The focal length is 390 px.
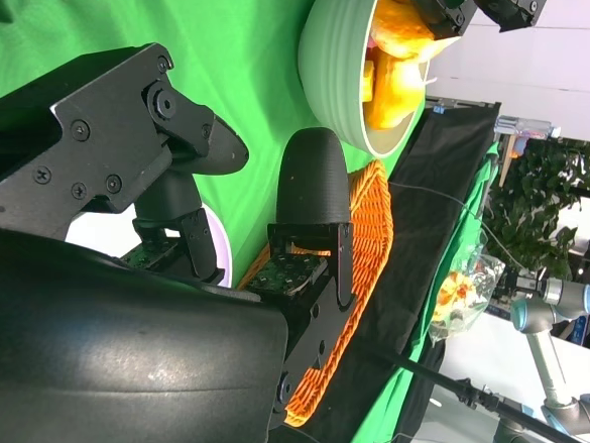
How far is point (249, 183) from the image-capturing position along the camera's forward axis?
38.0 centimetres

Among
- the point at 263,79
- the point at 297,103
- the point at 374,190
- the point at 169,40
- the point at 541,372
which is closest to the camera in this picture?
the point at 169,40

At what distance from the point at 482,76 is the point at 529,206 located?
7.132 feet

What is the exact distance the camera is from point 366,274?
0.539m

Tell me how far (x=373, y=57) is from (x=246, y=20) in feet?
0.464

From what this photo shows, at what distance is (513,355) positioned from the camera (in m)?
1.763

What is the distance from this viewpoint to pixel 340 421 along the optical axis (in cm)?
85.7

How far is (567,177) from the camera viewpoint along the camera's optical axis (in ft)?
13.420

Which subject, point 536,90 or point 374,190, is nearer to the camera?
point 374,190

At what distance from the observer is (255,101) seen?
1.173ft

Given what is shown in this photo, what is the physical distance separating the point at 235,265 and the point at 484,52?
2588 millimetres

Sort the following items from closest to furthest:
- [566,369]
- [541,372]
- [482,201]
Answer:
1. [482,201]
2. [541,372]
3. [566,369]

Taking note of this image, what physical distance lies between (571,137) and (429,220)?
2115mm

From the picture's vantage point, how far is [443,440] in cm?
157.8

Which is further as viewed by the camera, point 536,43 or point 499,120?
point 536,43

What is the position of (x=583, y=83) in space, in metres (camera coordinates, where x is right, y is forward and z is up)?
(1.662, 2.243, 0.797)

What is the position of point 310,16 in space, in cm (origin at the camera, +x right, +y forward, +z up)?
(1.4, 36.5, 19.1)

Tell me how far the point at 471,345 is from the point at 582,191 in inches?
127.41

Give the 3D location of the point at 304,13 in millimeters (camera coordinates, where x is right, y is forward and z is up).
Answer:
(9, 387, 206)

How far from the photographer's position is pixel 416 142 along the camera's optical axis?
3.958ft

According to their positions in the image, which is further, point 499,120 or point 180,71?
point 499,120

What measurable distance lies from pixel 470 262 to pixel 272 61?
88.3 cm

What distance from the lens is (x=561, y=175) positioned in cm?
409.5
